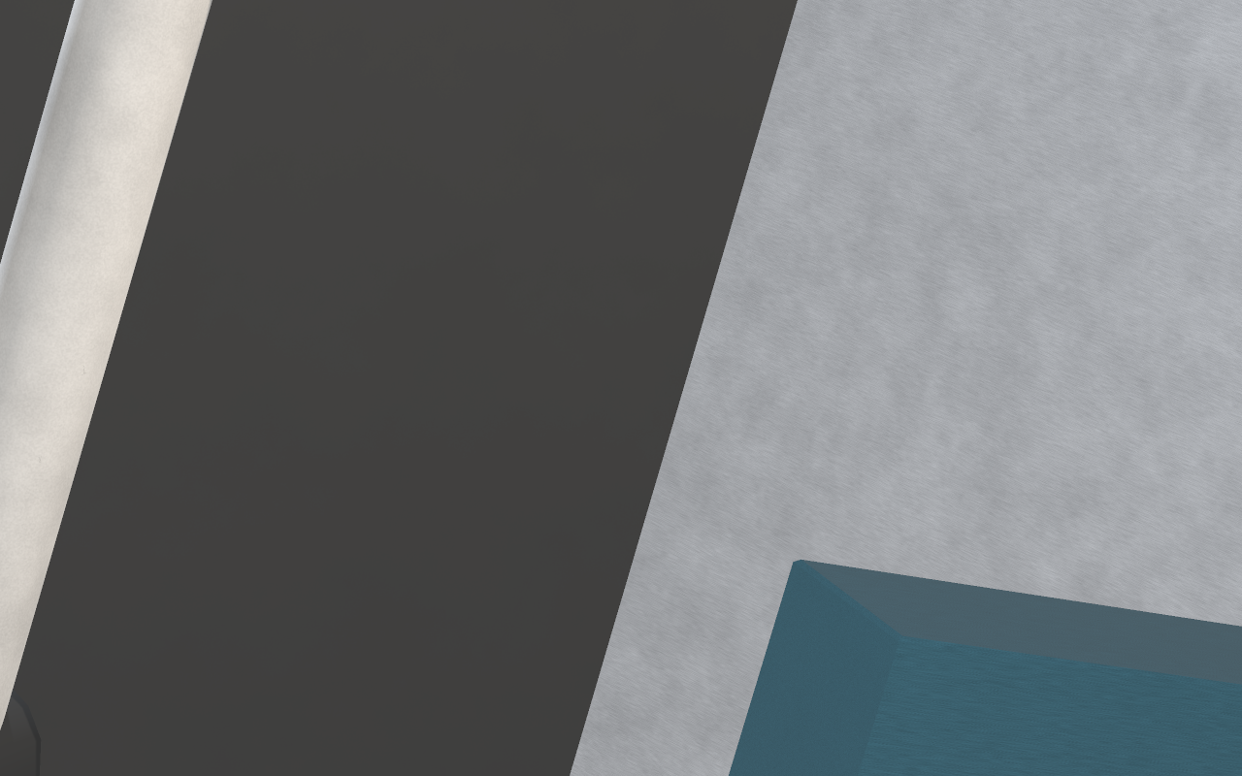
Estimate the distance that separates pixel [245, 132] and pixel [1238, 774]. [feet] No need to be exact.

approximately 6 feet

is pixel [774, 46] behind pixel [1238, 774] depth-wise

no

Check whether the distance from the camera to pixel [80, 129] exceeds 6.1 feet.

no

